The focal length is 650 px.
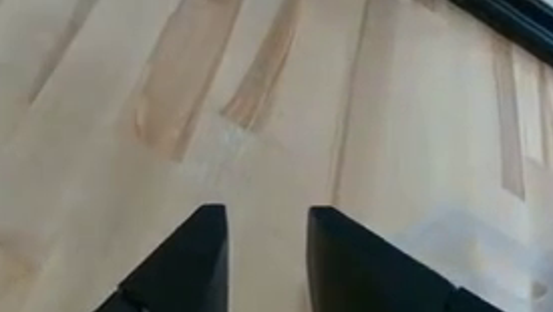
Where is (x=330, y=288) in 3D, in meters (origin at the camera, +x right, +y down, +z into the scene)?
(0.007, 0.018, 0.093)

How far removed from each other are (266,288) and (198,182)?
69mm

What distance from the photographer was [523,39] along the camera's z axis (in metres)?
0.657

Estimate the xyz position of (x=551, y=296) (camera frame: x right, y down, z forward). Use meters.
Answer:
(0.192, 0.099, 0.482)

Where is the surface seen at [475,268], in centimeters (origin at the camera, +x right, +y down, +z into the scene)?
(13.2, 7.5, 45.5)

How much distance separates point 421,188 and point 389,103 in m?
0.071

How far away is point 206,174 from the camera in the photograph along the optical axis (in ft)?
1.229

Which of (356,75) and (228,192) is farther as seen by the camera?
(356,75)

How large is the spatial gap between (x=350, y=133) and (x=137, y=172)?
0.169m

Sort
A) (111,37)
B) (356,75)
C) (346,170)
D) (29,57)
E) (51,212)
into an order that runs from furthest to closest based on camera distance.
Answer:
(356,75) > (346,170) > (111,37) > (29,57) > (51,212)

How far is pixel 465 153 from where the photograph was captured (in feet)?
1.696

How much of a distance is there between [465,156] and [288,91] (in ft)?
0.521

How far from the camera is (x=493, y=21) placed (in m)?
0.647

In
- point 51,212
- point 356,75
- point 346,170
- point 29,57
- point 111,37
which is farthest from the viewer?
point 356,75

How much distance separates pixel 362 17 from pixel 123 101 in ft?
0.823

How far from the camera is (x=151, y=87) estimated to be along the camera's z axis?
386 mm

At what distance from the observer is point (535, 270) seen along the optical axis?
48.7 centimetres

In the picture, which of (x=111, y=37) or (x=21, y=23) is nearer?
(x=21, y=23)

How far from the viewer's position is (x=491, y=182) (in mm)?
516

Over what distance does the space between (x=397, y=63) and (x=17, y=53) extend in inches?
11.96

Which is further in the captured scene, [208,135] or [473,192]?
[473,192]

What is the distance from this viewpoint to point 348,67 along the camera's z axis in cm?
49.8

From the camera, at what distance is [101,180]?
0.336 meters
